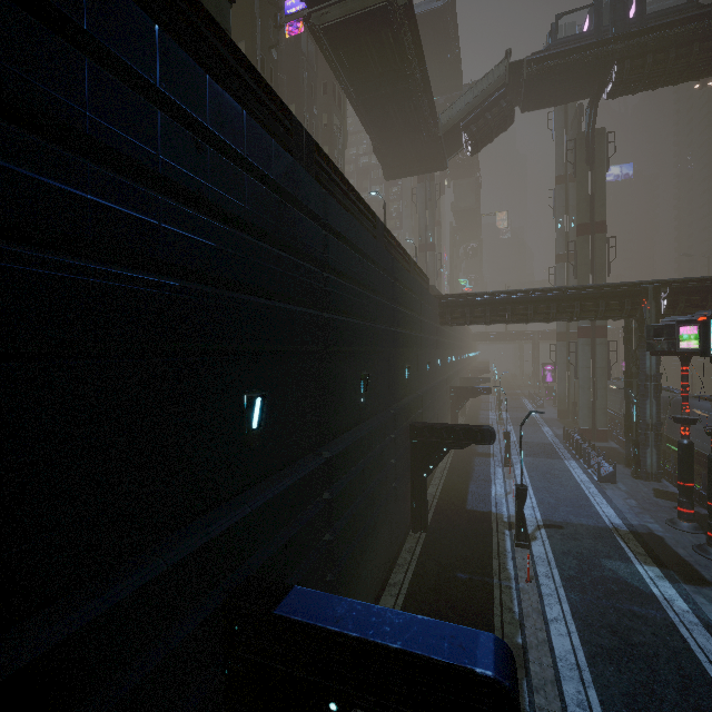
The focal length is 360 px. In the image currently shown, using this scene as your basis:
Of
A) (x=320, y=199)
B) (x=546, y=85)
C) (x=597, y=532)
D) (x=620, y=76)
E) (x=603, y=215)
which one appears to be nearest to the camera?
(x=320, y=199)

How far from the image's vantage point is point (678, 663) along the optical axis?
925 centimetres

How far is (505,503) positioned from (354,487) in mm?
13367

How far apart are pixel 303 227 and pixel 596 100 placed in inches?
1359

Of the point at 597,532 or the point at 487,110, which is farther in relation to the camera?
the point at 487,110

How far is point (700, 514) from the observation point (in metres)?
17.5

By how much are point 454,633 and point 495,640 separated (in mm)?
449

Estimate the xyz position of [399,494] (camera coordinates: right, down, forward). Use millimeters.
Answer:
(1759, 5544, 14250)

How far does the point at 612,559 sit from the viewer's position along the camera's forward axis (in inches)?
547

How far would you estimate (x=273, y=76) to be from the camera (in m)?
23.9

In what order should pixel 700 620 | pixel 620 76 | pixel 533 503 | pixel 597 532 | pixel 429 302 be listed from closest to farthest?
1. pixel 700 620
2. pixel 597 532
3. pixel 533 503
4. pixel 429 302
5. pixel 620 76

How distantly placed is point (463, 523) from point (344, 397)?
11518 millimetres

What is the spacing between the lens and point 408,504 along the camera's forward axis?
1678 centimetres

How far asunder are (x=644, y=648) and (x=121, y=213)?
50.0 ft

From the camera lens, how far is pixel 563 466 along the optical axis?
81.6ft

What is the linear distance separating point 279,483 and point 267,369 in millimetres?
2011

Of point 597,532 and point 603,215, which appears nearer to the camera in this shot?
point 597,532

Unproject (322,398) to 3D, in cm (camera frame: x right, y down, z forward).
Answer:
(-78, 98, 818)

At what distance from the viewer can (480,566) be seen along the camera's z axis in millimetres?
13523

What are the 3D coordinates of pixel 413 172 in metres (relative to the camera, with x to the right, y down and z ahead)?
(5.58, -17.83, 34.69)

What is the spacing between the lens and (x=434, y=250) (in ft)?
151

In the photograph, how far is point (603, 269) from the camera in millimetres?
30734

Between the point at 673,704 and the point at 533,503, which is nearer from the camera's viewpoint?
the point at 673,704
